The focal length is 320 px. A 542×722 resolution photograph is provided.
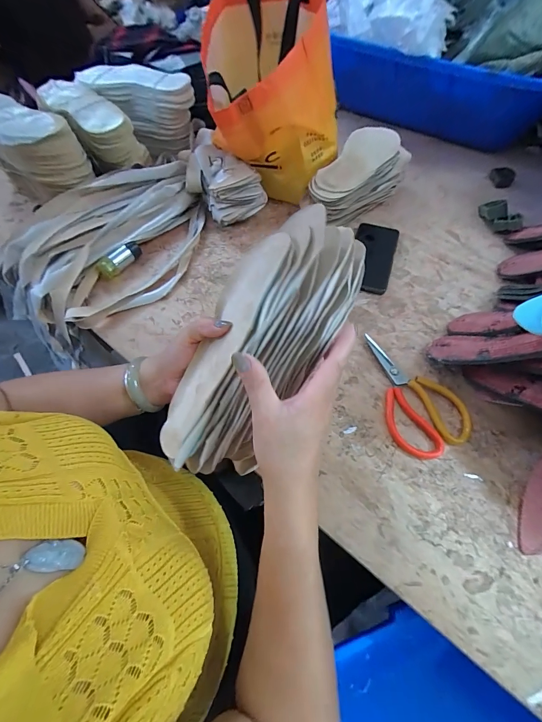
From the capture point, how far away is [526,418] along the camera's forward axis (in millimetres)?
435

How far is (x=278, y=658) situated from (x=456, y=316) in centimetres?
51.1

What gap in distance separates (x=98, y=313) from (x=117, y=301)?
0.036m

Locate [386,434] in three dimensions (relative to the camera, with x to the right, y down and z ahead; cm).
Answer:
(15.5, 9.9, 42.8)

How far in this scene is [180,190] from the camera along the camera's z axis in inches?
24.52

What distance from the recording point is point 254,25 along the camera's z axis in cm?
62.9

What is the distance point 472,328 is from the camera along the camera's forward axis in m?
0.465

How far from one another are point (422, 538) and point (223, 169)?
0.658m

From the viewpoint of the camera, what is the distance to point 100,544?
22.1cm

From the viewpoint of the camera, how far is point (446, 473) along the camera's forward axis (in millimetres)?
403

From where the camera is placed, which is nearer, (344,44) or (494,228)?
(494,228)

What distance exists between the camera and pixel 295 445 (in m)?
0.250

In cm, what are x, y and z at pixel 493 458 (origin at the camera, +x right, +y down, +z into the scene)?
(28.7, 12.6, 41.3)

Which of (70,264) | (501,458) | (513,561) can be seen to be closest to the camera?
(513,561)

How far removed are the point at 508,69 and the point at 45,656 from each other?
0.986 meters

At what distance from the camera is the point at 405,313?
20.93 inches

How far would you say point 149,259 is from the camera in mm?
598

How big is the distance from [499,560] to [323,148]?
695 mm

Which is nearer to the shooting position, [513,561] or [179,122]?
[513,561]

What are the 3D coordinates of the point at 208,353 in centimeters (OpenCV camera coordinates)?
(-6.7, -0.8, 34.5)

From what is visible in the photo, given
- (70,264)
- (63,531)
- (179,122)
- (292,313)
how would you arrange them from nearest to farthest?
1. (63,531)
2. (292,313)
3. (70,264)
4. (179,122)

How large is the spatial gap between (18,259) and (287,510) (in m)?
0.635
